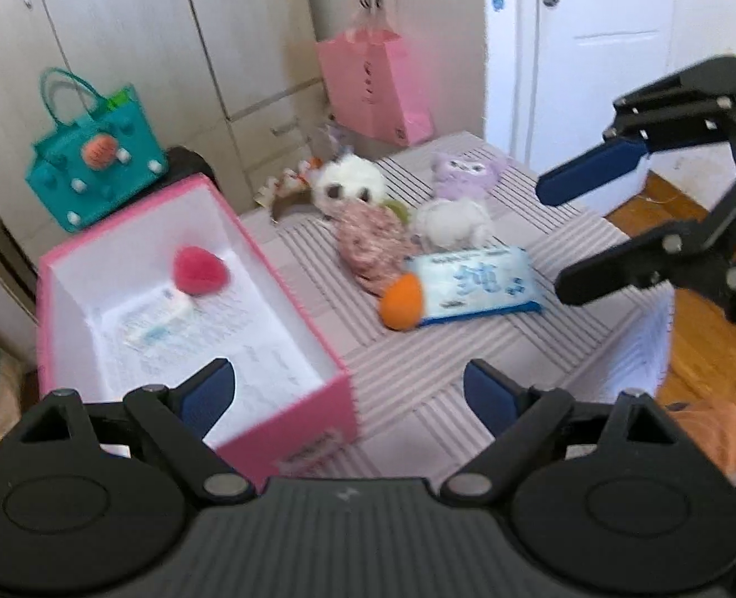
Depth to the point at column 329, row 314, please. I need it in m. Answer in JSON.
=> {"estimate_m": 0.41}
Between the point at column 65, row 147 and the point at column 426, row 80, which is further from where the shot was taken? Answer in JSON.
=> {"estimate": "point at column 426, row 80"}
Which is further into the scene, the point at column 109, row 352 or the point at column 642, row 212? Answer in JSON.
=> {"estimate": "point at column 642, row 212"}
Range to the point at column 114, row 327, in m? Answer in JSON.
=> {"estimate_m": 0.41}
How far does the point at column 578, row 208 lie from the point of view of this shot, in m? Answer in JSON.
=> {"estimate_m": 0.48}
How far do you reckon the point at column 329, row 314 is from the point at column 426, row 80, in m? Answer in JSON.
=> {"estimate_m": 0.69}
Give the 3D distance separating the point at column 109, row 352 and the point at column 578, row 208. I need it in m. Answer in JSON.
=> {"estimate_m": 0.59}
